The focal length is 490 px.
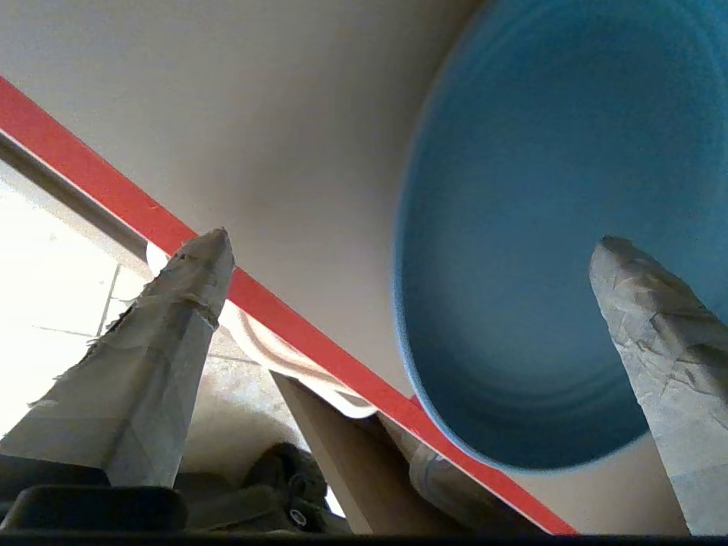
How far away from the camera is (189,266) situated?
0.353ft

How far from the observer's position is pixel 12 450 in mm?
67

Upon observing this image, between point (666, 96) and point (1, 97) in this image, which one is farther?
point (666, 96)

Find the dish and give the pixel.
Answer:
(607, 227)

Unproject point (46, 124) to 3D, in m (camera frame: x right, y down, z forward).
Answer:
(-0.075, -0.035, 0.116)

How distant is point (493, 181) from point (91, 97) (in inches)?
4.70

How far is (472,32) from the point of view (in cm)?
13.2

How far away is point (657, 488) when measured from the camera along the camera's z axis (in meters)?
0.289

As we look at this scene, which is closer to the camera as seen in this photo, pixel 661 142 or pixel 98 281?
pixel 661 142

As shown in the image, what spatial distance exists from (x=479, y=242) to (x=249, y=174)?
8.2cm

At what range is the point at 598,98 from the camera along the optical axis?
17.1 cm

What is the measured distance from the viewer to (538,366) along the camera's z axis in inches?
7.84

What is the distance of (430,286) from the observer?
164mm

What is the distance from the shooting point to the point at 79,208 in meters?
0.458

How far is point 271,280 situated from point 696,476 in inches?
4.49

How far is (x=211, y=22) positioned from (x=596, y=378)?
19.6 cm

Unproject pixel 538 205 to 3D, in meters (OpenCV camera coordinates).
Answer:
(0.064, -0.025, 0.178)

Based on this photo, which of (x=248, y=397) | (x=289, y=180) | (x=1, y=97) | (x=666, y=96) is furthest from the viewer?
(x=248, y=397)
